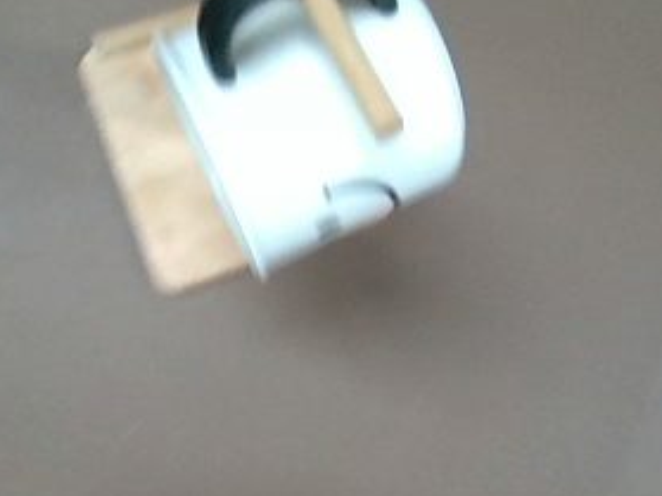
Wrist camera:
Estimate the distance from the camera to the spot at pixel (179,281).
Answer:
Approximately 57.3 centimeters.
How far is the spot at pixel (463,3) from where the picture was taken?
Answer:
Approximately 62.7 centimeters.
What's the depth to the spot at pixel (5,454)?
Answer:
Approximately 55.1 centimeters.
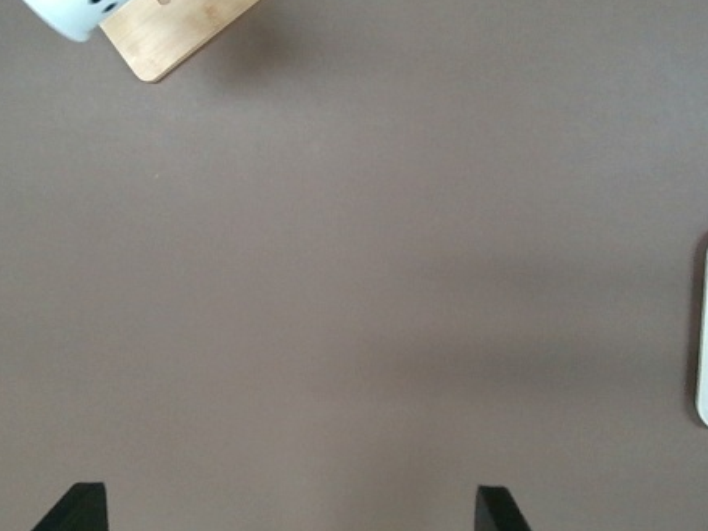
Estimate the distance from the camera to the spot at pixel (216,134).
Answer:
Approximately 62.8 centimeters.
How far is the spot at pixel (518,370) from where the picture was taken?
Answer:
Approximately 66.1 centimeters.
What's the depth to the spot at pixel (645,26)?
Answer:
Approximately 60.7 centimeters.
